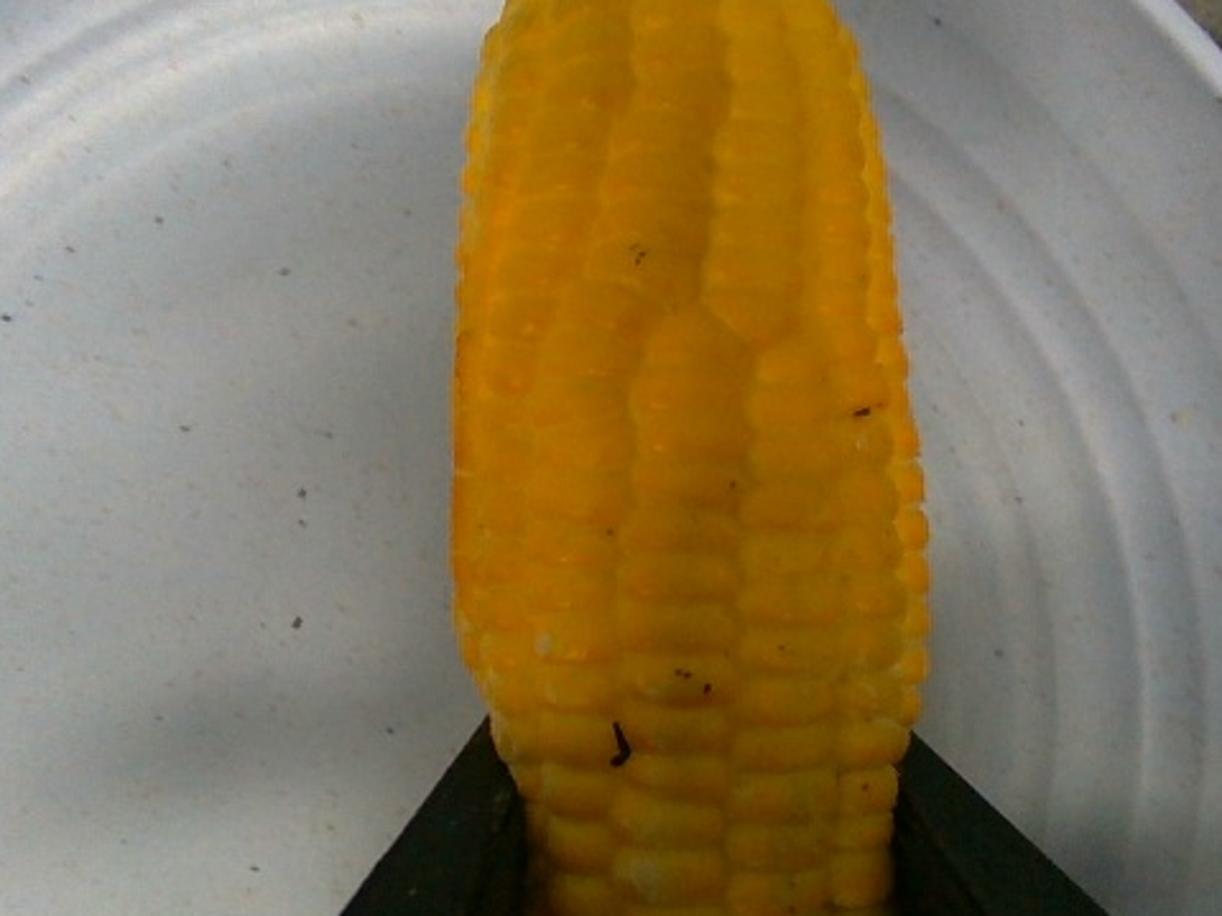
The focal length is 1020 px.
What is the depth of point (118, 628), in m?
0.132
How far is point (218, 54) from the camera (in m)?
0.129
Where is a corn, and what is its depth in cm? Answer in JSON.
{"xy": [692, 531], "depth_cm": 7.8}
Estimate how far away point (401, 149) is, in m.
0.130
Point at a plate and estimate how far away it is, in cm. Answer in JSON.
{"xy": [113, 690], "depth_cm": 13.2}
